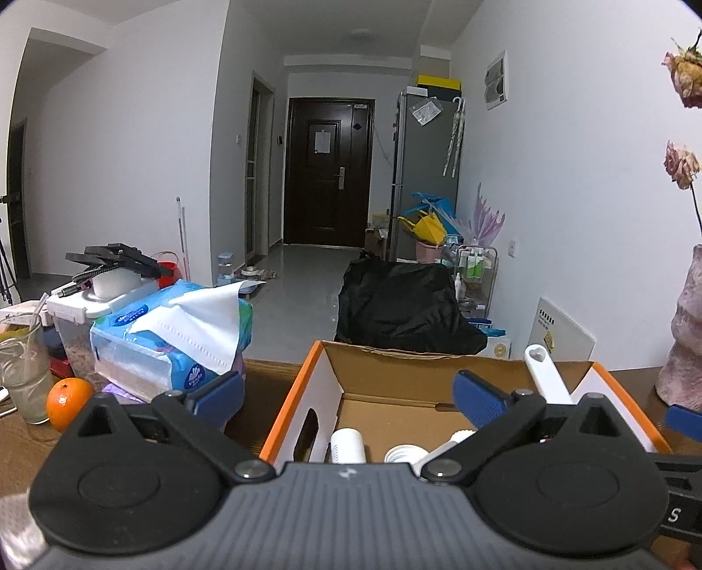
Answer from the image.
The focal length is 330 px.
**What's the camera's distance to point 135,173 (inches)? Reply in plain English.**
The z-distance from the camera to point 135,173 is 85.0 in.

**From this vantage point, how far off is point 428,69 (inches)? Reply in plain English.**
In camera coordinates, point 428,69 has a depth of 111.1 in.

**Quick one: depth of point 564,189 (inches)? Reply in plain English.**
The photo places point 564,189 at a depth of 41.9 in.

**Range to point 230,463 (inches)? Reply in plain English.**
The photo places point 230,463 at a depth of 2.4 in.

